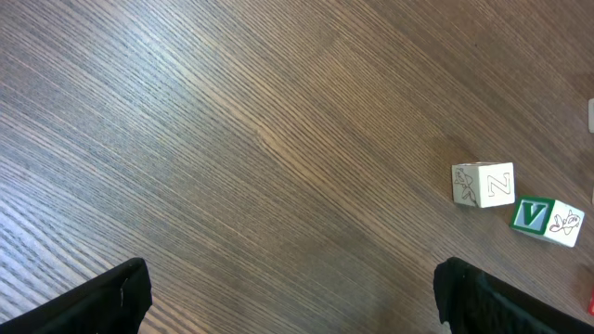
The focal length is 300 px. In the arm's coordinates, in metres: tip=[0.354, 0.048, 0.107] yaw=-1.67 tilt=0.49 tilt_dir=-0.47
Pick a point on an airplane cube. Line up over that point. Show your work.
Airplane cube: pixel (481, 179)
Where the gripper would land: (264, 214)
Gap right in the picture ~ 0.149 m
Gap up in the picture ~ 0.027 m
Picture right, in the arm's axes = (cos(yaw), sin(yaw)) = (cos(-1.67), sin(-1.67)) = (-0.099, -0.995)
Picture up, in the arm's axes = (-sin(yaw), cos(yaw)) = (0.995, -0.099)
Move = gap right * picture right + gap up * picture up = 0.149 * (-0.099, -0.995) + 0.027 * (0.995, -0.099) = (0.012, -0.151) m
Target = tip + move = (0.354, 0.048) + (0.012, -0.151) = (0.366, -0.103) m
Distance to move = sqrt(0.012**2 + (-0.151)**2) = 0.151 m
Lined up to begin with (within 0.02 m)? 0.151 >= 0.02, so no
